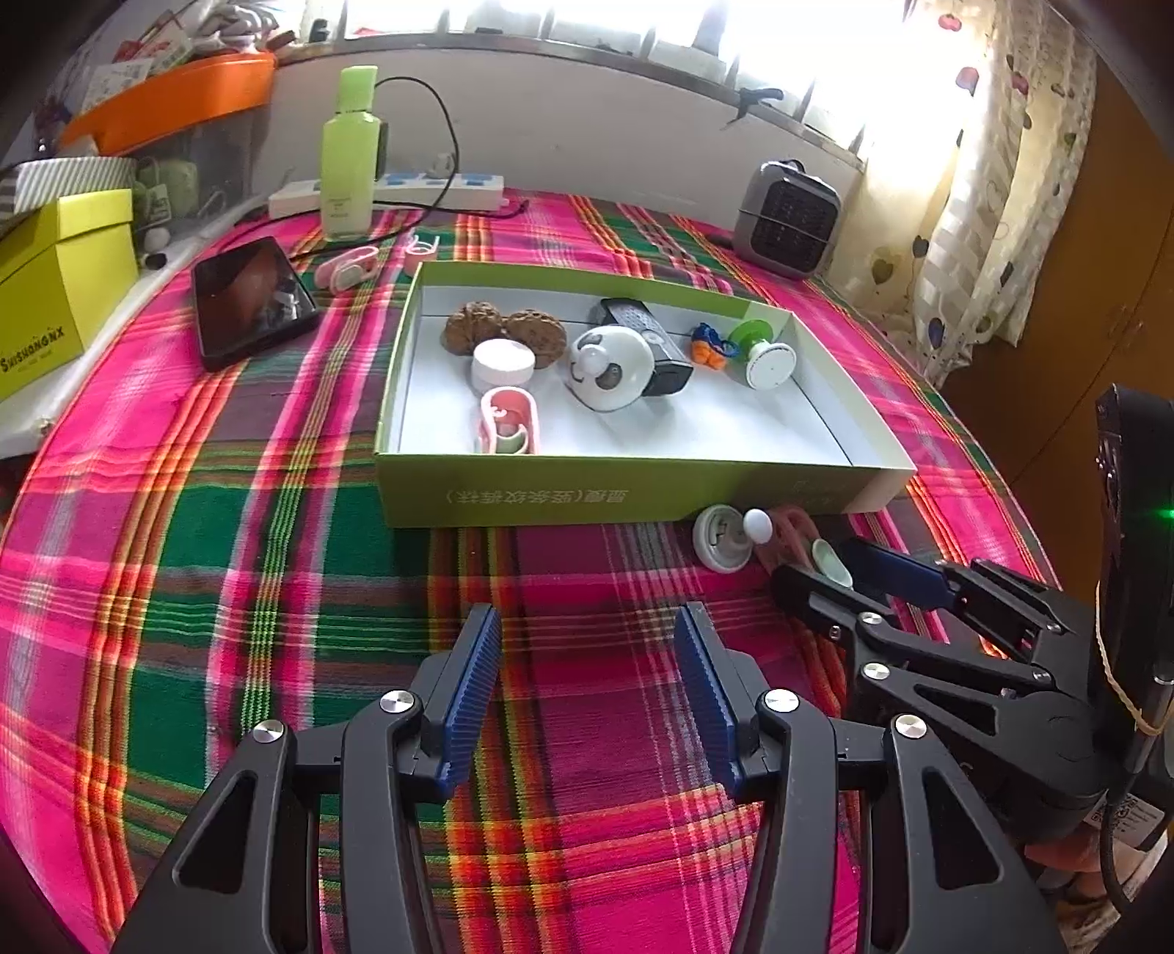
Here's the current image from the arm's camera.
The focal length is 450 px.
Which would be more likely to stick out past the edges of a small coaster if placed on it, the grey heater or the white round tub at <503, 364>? the grey heater
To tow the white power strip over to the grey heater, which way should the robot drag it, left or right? right
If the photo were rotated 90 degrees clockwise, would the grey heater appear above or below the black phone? below
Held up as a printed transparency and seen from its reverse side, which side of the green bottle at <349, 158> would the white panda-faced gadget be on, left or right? left
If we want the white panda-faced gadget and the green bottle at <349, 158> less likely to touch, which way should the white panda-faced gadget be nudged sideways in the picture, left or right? right
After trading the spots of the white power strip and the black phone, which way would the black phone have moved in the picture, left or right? right
